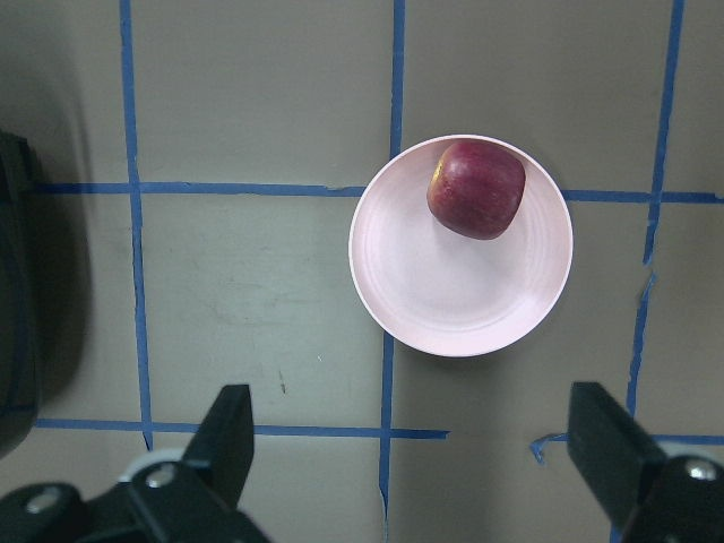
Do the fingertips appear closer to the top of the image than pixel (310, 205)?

no

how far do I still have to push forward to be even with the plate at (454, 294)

33.3 centimeters

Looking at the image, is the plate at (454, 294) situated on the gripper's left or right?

right

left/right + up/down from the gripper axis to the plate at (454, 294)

right 5.8 centimeters, then down 5.4 centimeters

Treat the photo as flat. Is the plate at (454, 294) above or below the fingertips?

above

